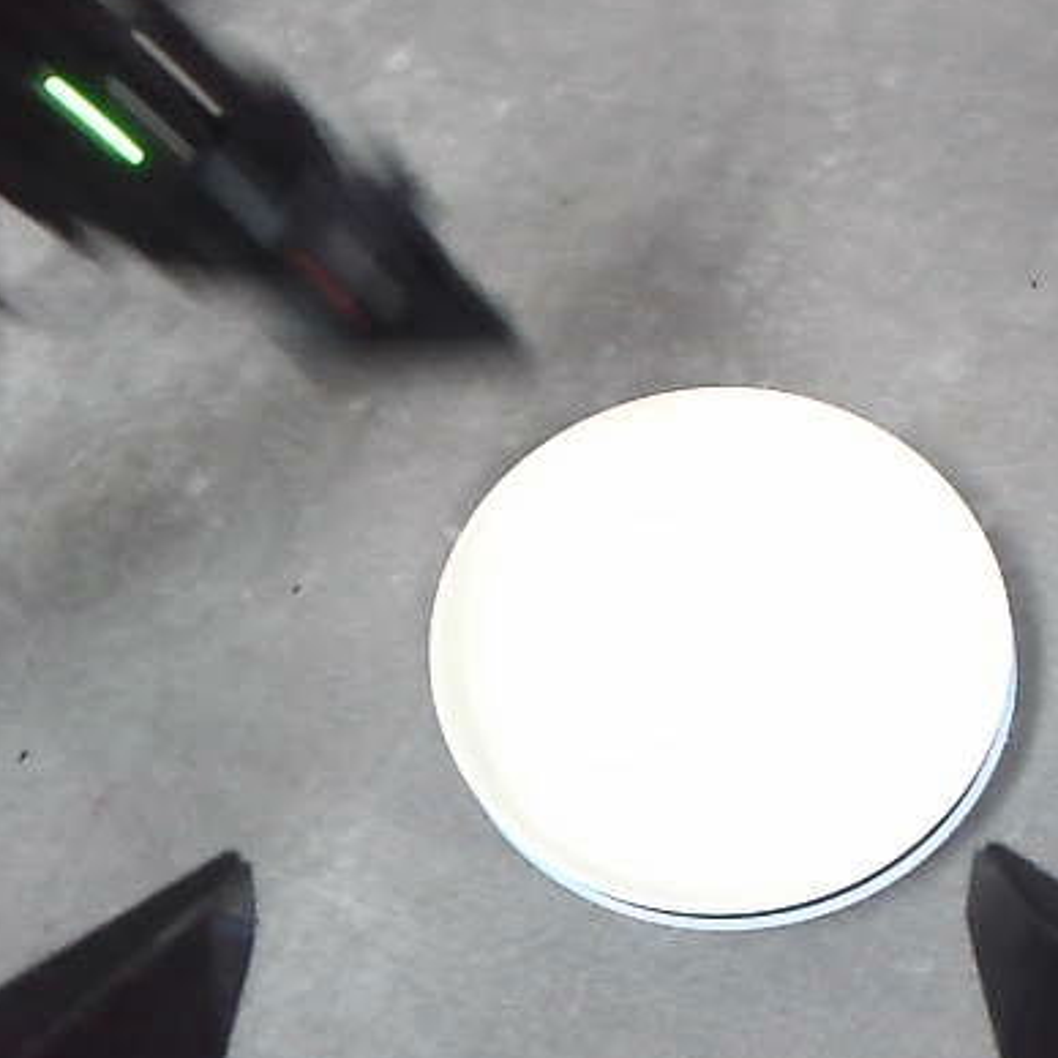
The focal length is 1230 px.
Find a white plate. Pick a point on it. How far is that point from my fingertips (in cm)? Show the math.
Where the fingertips would meet: at (620, 888), depth ≈ 12.3 cm
White plate: at (726, 625), depth ≈ 46.4 cm
Forward = object depth − fingertip depth = 46.4 − 12.3 = 34.1 cm
Right of the fingertips ≈ 4.3 cm
Down from the fingertips ≈ -1.7 cm
Total distance = √(forward² + right² + down²) = √(34.1² + 4.3² + (-1.7)²) = 34.4 cm
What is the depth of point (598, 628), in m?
0.467
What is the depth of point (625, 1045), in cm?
39.4
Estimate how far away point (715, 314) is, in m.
0.553
